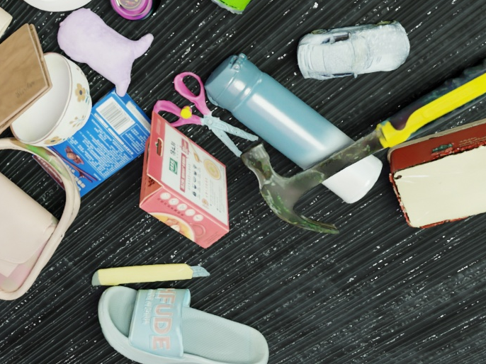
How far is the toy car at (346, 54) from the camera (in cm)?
71.3
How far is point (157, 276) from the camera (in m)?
0.902
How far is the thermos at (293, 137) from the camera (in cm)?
75.0
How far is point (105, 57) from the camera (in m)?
0.747
